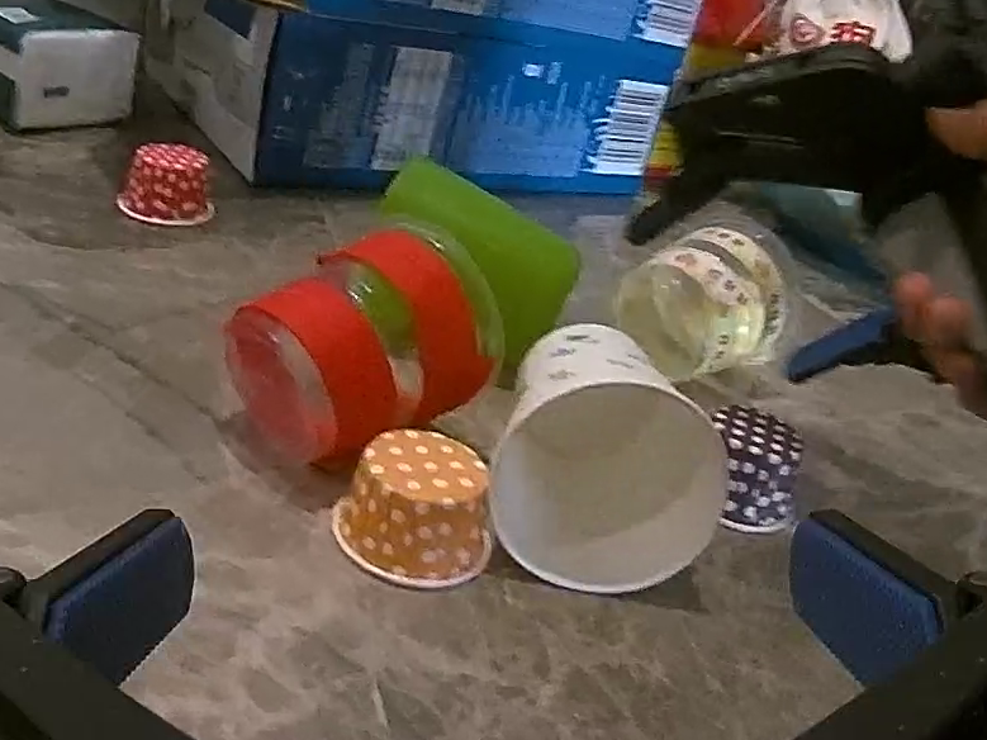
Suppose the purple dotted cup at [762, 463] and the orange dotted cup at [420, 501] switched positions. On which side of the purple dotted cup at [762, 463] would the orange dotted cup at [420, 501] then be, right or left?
right
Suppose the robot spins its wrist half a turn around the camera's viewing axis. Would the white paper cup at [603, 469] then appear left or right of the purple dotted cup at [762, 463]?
right
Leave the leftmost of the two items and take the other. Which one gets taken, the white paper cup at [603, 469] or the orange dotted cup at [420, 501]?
the white paper cup
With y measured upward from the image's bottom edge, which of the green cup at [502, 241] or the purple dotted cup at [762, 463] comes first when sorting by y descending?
the green cup
